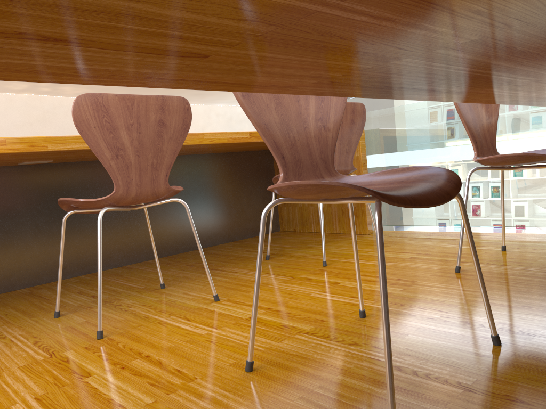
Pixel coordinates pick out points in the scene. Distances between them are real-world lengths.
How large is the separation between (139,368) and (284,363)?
0.34m

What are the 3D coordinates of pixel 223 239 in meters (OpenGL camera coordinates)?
(-0.30, -0.21, -2.91)

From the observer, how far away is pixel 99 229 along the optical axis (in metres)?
1.37

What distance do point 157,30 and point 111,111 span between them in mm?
1041

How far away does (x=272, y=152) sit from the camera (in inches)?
40.6

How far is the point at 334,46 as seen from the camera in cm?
51

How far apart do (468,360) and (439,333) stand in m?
0.16

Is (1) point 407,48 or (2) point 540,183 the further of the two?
(2) point 540,183

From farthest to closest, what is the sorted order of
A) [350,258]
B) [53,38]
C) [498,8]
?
1. [350,258]
2. [498,8]
3. [53,38]

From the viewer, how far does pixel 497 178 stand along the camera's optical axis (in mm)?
2315

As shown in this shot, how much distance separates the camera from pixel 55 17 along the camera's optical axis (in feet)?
1.14

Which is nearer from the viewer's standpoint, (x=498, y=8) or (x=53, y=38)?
(x=53, y=38)

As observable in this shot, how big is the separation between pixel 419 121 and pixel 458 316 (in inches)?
60.5

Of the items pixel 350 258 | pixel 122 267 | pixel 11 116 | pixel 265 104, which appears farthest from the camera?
pixel 11 116

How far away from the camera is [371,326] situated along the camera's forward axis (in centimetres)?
122

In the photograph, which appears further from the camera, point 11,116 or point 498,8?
point 11,116

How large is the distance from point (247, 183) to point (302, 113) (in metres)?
1.93

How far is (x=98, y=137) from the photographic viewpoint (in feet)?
4.45

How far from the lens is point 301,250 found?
2.43 metres

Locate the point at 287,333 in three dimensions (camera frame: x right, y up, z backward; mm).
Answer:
(37, -336, -1235)

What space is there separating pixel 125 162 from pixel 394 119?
1700mm

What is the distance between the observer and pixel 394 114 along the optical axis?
8.67ft

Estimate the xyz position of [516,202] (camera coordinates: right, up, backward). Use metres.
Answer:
(1.17, 0.01, -2.27)
